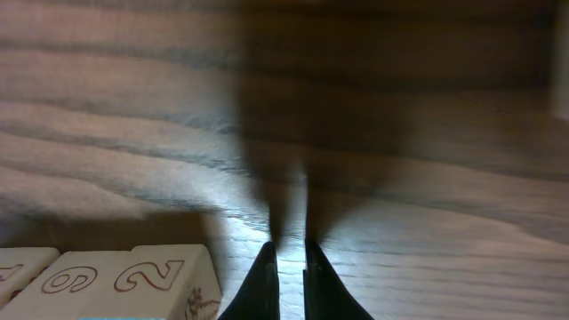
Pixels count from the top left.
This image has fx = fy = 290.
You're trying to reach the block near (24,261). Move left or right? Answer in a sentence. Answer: Compared with the jaws, the block near (24,261) is off to the left.
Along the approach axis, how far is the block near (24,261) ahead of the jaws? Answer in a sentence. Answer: Projected onto the approach axis, the distance from the fingertips to the block near (24,261) comes to 0.007m.
